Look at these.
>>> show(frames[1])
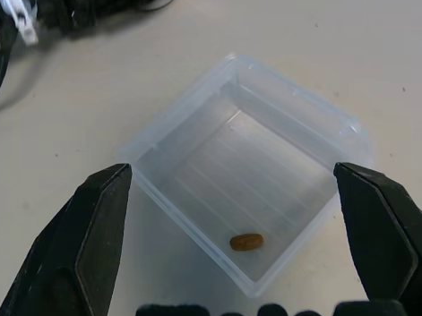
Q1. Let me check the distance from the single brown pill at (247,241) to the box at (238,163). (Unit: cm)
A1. 6.3

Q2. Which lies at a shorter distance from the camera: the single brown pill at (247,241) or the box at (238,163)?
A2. single brown pill

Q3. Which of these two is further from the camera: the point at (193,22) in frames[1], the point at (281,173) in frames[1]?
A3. point at (193,22) in frames[1]

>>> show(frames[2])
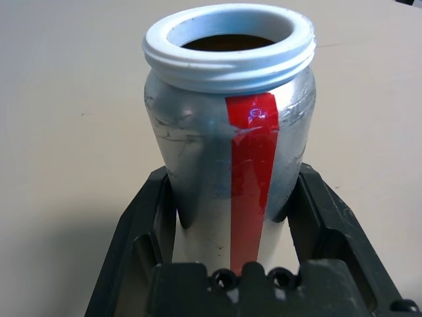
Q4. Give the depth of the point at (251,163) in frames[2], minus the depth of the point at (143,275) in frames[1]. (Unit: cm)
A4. -15.0

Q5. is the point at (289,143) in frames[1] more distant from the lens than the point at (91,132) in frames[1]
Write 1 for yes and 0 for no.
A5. 0

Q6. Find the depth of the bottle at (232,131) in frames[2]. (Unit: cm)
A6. 6.7

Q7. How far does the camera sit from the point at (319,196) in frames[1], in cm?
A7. 23.0

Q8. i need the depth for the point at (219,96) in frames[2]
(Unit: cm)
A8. 6.5

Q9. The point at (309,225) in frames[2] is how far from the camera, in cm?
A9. 8.5

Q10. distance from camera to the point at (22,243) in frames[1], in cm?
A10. 24.8

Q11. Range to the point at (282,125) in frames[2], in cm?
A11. 6.9

